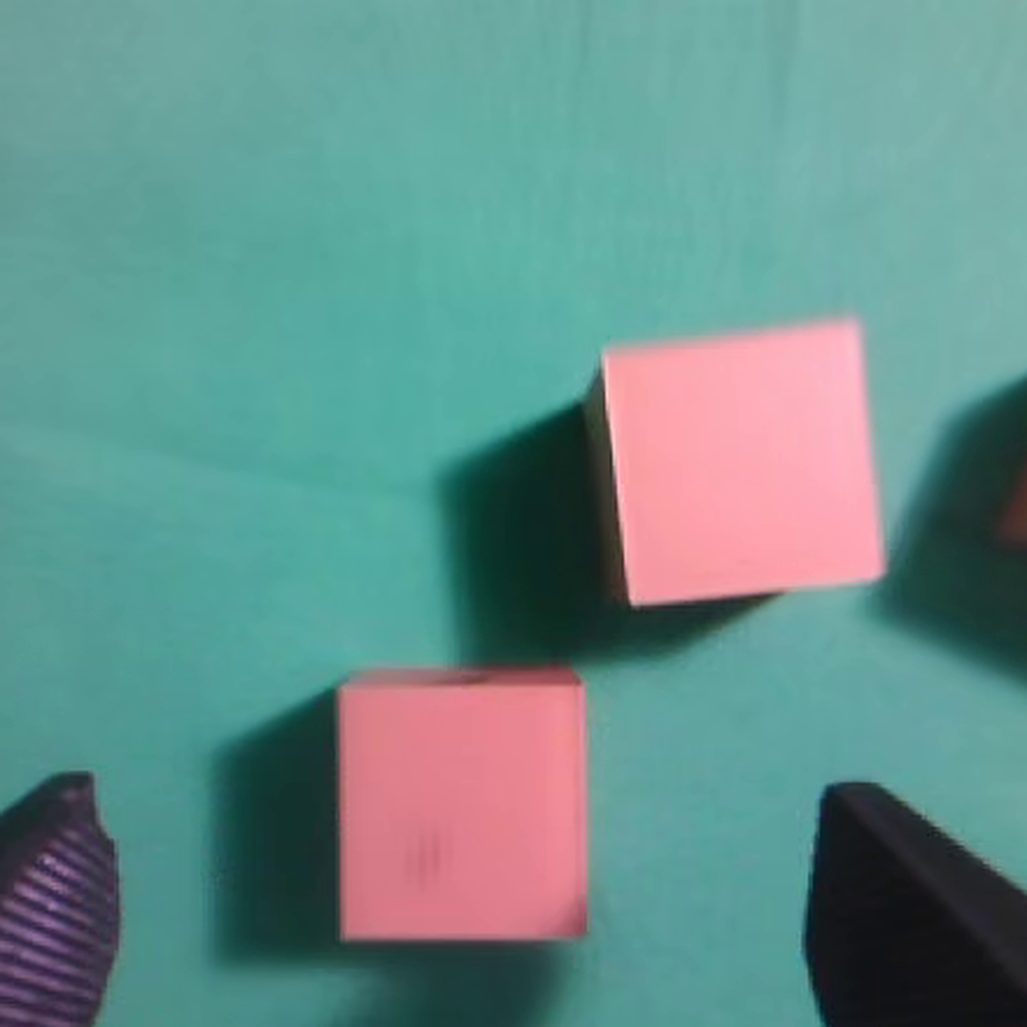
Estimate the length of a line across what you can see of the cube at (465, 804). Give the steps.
True size ≈ 2.9 cm
Edge pixels: (341, 804), (585, 804)
Apparent size = 585 - 341 = 244 px
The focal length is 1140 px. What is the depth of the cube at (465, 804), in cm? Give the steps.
Distance from the camera = focal length · true size / apparent size = 1140 · 2.9 / 244 = 13.5 cm
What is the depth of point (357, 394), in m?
0.167
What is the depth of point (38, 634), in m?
0.168
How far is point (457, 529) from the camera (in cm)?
16.6
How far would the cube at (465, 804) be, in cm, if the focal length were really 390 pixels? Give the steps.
Distance from the camera = focal length · true size / apparent size = 390 · 2.9 / 244 = 4.6 cm
